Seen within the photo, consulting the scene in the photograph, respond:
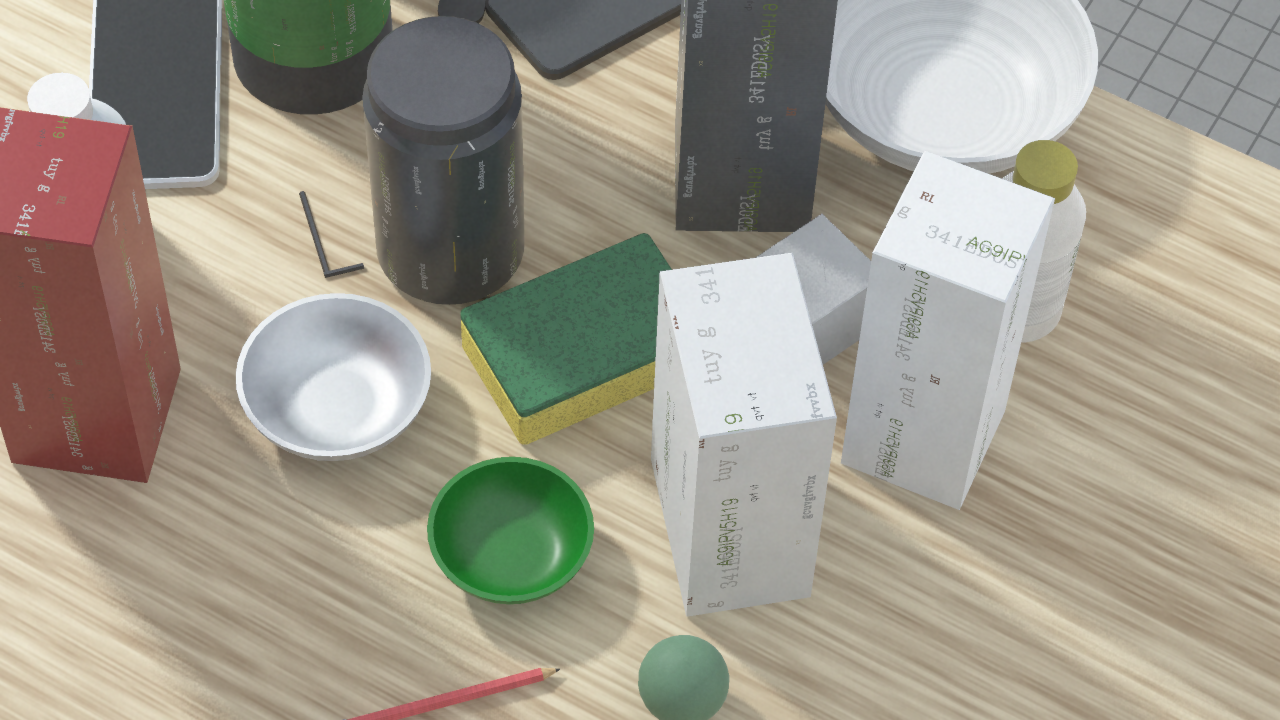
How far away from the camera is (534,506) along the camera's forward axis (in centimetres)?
143.2

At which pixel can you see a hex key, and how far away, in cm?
[319,244], 152.1 cm

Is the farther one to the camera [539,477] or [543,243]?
[543,243]

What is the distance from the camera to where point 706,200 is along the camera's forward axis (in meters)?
1.511

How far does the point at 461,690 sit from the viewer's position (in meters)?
1.376

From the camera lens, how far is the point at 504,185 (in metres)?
1.437

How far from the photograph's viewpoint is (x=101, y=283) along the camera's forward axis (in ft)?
4.259

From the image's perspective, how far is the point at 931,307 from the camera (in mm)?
1319

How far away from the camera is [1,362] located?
4.487 feet

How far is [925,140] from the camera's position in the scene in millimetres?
1566

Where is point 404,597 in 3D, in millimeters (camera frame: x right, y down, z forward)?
(-114, 115, 1410)

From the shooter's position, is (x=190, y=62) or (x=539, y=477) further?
(x=190, y=62)

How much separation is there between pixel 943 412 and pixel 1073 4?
29.4 cm

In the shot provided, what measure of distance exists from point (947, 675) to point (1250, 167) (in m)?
0.356

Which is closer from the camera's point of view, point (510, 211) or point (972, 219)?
point (972, 219)

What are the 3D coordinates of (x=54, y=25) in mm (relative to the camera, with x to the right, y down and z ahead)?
(-321, -184, 1602)

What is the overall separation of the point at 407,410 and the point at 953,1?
1.288 ft

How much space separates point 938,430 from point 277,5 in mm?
406

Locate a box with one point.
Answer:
(740, 432)
